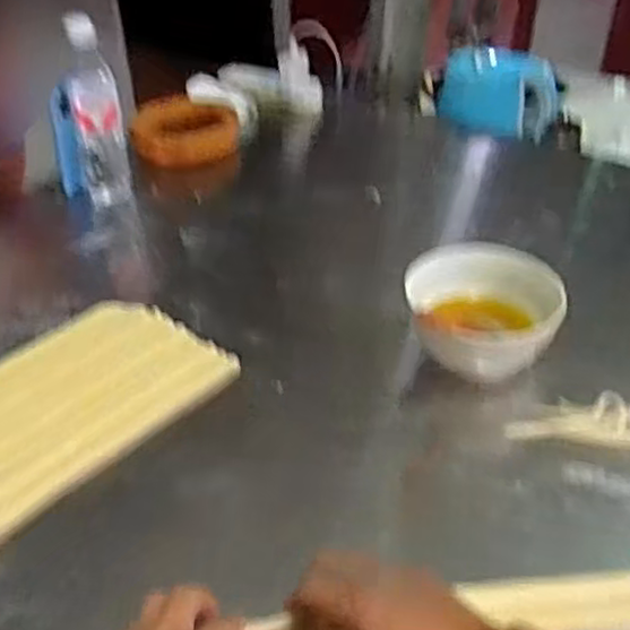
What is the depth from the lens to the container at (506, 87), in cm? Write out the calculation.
Opposite edges: (436, 95), (561, 94)
Real span across the line of sight ≈ 21.1 cm
Span in the image = sqrt((561 - 436)^2 + (95 - 94)^2) = 125 px
Focal length ≈ 780 px
Depth = focal length * real span / span in the image = 780 * 21.1 / 125 = 131.7 cm
